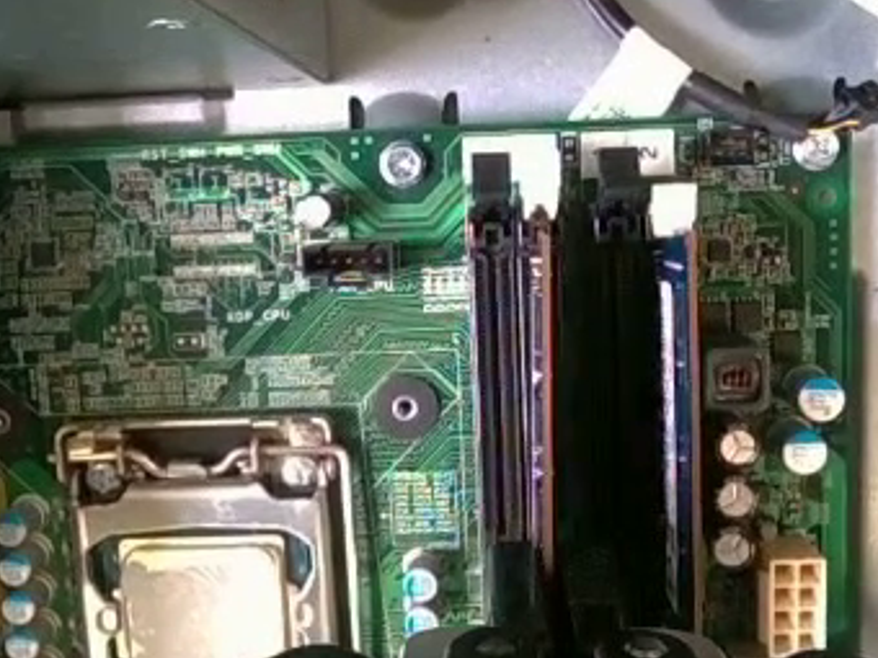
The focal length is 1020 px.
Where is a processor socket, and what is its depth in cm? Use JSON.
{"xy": [210, 522], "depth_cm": 18.4}
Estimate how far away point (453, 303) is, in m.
0.18
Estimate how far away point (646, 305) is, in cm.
16.3
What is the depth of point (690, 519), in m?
0.17
